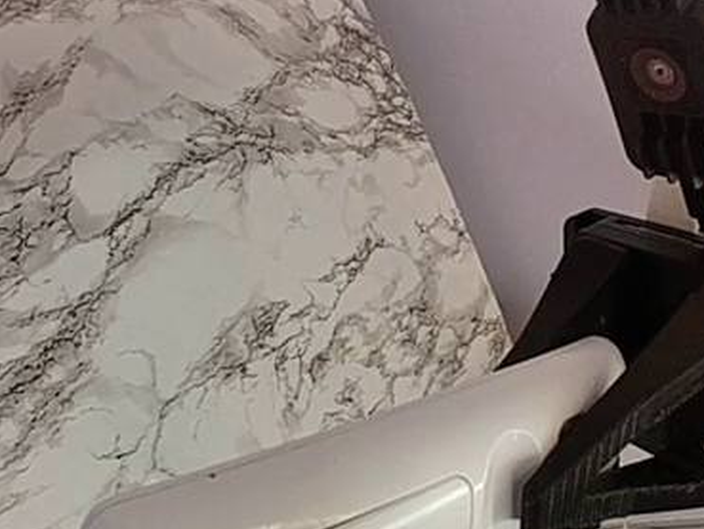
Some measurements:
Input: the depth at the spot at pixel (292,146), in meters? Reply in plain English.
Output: The distance between the lens and the spot at pixel (292,146) is 0.504 m.
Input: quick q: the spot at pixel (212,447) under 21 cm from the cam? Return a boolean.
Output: False
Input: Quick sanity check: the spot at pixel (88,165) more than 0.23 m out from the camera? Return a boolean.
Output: True
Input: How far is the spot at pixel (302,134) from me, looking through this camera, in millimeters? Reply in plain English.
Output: The distance from the camera to the spot at pixel (302,134) is 518 mm.
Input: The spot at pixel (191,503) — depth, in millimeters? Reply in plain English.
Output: The estimated depth of the spot at pixel (191,503) from the camera is 99 mm.
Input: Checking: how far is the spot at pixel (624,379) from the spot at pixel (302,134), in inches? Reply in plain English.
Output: The real-world distance between the spot at pixel (624,379) and the spot at pixel (302,134) is approximately 16.3 in.
